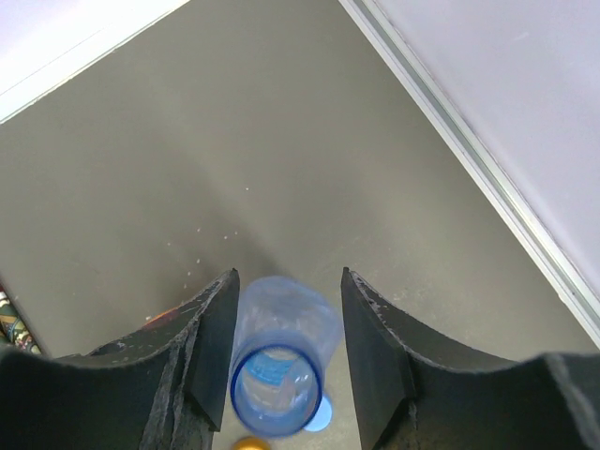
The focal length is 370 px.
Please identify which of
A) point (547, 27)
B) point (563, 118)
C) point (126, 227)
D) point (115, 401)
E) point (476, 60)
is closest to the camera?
point (115, 401)

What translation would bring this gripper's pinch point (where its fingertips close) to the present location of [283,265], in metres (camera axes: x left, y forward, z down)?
(0.011, 0.185, 0.014)

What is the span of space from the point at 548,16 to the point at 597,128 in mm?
82

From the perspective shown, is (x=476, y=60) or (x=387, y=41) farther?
(x=387, y=41)

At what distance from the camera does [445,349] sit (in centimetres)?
7.5

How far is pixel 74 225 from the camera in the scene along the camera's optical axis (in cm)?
33.2

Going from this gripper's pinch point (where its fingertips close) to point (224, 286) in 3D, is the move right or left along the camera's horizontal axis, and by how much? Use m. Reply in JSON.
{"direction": "left", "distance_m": 0.021}

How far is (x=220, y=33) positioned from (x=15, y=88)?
203mm

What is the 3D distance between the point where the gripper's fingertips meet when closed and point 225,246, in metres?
0.196

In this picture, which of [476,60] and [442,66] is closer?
[476,60]

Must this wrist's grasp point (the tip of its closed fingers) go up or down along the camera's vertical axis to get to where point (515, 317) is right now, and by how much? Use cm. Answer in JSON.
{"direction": "down", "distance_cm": 6.2}

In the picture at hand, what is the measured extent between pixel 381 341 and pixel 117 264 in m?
0.308

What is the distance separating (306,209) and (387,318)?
24.7cm

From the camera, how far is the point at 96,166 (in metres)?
0.337

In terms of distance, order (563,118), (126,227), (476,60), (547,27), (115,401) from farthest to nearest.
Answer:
(126,227) → (476,60) → (563,118) → (547,27) → (115,401)

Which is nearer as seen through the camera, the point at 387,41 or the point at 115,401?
the point at 115,401

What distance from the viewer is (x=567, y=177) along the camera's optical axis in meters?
0.293

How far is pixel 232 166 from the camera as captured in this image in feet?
1.116

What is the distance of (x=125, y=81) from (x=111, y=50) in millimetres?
39

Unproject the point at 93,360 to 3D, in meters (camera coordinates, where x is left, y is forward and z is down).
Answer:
(0.035, 0.061, 0.022)

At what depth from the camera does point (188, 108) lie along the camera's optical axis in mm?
344

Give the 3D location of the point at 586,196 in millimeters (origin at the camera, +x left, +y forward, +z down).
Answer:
(-228, 289, -25)

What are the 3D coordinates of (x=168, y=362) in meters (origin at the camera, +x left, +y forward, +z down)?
(0.024, 0.065, 0.024)

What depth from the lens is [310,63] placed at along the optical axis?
35.0cm

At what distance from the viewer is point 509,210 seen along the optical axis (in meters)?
0.345

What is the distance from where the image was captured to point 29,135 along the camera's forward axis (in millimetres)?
338

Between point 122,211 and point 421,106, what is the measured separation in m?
0.296
